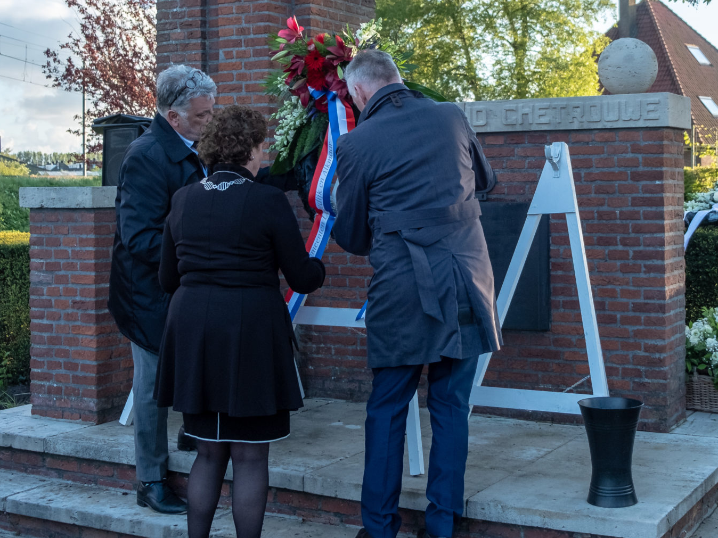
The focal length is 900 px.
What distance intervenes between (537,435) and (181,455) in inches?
73.5

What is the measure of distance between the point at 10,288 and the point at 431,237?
6188 millimetres

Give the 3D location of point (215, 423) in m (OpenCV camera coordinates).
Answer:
(-0.53, 0.58, 3.39)

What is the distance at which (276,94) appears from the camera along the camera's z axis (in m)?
4.79

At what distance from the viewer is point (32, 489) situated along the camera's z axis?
4.75 m

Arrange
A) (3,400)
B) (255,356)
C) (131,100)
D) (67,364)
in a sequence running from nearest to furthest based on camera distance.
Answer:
(255,356) < (67,364) < (3,400) < (131,100)

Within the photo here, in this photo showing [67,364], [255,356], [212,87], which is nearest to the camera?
[255,356]

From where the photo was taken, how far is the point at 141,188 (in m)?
4.05

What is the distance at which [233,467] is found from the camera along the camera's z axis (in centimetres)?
358

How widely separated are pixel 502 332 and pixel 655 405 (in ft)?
3.22

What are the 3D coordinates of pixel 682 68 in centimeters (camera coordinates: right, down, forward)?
(1160, -719, 3202)

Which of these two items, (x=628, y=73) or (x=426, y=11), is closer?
(x=628, y=73)

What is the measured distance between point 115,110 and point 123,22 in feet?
8.25

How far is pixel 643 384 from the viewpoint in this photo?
480 cm

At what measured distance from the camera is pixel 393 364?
3401 mm

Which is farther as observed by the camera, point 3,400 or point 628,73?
point 3,400

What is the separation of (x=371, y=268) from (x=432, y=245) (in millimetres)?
2240

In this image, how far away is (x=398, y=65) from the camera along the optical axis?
443 centimetres

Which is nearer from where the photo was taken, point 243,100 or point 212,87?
point 212,87

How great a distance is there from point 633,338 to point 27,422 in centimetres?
348

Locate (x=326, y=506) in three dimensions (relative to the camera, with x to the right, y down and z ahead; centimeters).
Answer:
(-15, 106, 404)

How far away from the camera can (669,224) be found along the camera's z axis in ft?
15.8

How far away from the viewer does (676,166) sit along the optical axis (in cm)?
488
